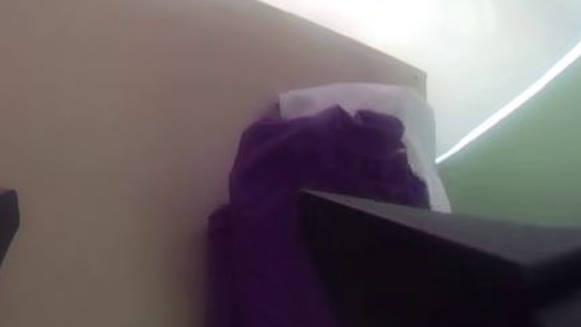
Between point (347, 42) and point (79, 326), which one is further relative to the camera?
point (347, 42)

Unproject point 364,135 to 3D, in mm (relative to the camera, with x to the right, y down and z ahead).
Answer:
(63, -22, 383)

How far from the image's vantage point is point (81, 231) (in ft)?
1.275

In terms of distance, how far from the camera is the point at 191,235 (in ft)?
1.413

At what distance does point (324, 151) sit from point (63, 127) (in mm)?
256

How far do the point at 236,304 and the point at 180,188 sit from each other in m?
0.134

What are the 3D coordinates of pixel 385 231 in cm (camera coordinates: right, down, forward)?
(1.8, 1.3, 8.2)

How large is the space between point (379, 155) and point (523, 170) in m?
0.805

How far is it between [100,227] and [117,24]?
238mm

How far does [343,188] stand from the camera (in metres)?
0.369

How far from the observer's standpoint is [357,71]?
1.939 ft

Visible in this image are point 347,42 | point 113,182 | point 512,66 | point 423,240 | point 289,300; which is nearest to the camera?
point 423,240

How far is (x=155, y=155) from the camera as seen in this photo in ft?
1.456

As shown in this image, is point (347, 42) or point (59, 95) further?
point (347, 42)

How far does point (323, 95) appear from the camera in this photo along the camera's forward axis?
498 millimetres

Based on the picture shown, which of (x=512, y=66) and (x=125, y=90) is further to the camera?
(x=512, y=66)

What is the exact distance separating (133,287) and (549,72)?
792 millimetres

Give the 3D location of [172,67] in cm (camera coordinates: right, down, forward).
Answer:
(-13.0, -10.6, 48.8)

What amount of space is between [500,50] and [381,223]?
0.794 meters

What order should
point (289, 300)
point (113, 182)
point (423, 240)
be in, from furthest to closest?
point (113, 182)
point (289, 300)
point (423, 240)

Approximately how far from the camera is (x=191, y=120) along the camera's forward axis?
473 mm

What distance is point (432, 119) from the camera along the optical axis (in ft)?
1.664

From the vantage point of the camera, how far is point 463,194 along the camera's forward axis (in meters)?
1.147
